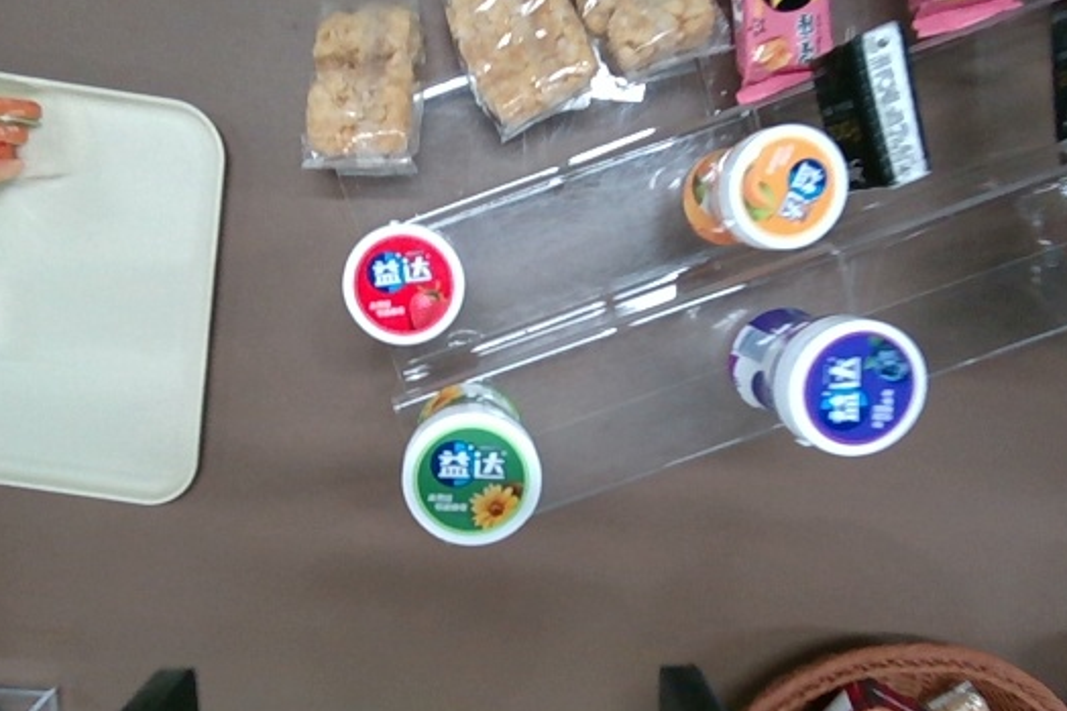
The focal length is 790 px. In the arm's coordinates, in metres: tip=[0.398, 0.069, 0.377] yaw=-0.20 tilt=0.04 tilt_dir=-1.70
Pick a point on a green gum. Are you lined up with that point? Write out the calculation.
Green gum: pixel (473, 483)
Spot straight below the gripper: (461, 474)
Error right in the image ≈ 0.005 m
Error up in the image ≈ -0.004 m
Image right, in the arm's axes = (cos(yaw), sin(yaw)) = (cos(-0.20), sin(-0.20)) = (0.980, -0.199)
Image up, in the arm's axes = (-sin(yaw), cos(yaw)) = (0.199, 0.980)
Move = error right · image right + error up · image up = 0.005 · (0.980, -0.199) + (-0.004) · (0.199, 0.980) = (0.004, -0.005) m
Target = tip + move = (0.398, 0.069) + (0.004, -0.005) = (0.402, 0.064) m
Distance to move = √(0.004² + (-0.005)²) = 0.006 m
Lined up (within 0.02 m)? 0.006 < 0.02, so yes
